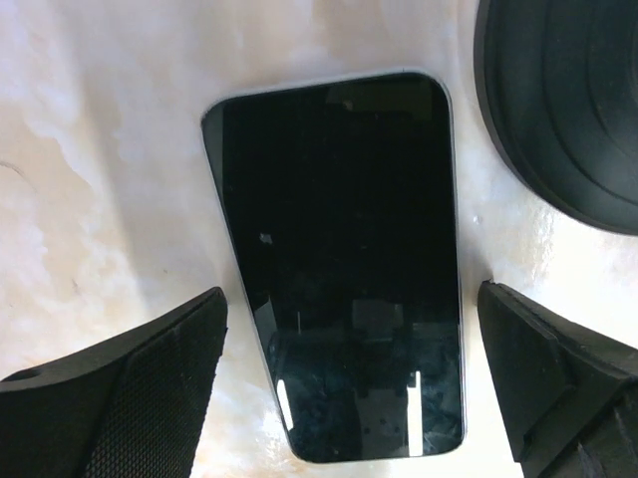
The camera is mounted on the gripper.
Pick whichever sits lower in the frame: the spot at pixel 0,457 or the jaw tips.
the spot at pixel 0,457

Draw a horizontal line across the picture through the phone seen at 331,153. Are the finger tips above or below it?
below

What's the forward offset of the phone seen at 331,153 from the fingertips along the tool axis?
0.7 in

